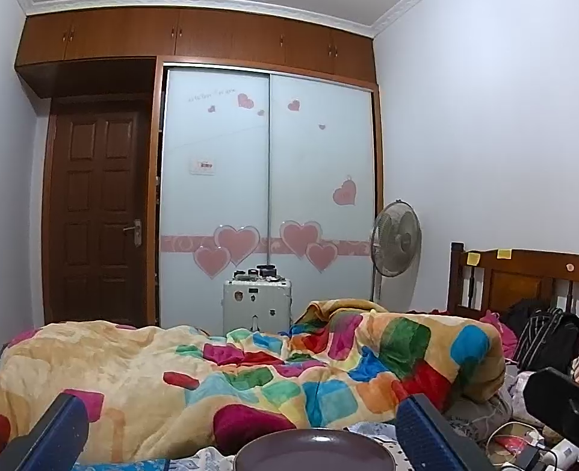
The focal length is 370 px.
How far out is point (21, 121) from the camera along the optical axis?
208.2cm

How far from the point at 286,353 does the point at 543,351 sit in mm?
880

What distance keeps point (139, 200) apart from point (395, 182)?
1.866m

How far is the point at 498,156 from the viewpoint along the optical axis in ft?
5.105

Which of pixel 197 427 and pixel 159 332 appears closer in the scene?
pixel 197 427

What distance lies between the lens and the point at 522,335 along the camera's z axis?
3.684 feet

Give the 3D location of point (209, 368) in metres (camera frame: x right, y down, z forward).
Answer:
(-0.205, 0.345, 0.902)

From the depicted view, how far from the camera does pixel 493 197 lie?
5.251 ft

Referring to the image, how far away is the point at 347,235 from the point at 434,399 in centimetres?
182.2

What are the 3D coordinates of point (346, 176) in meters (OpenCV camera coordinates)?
(0.394, -0.408, 2.516)

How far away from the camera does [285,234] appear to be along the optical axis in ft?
7.795

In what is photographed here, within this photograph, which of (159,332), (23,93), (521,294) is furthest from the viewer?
(23,93)

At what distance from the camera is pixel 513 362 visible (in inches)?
43.21

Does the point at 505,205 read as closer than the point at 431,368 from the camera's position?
No

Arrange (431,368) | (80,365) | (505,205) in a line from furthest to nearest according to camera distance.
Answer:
1. (505,205)
2. (431,368)
3. (80,365)

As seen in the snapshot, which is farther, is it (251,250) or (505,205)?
(251,250)

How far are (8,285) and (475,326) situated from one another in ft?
8.453

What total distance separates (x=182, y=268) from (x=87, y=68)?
1.557 meters

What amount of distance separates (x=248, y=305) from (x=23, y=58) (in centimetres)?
224.0

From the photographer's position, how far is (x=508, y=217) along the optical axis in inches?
59.25

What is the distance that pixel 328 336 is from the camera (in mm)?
1187

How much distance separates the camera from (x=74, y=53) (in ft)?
6.356

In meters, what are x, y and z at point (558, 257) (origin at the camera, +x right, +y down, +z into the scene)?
(1.088, 0.038, 1.197)
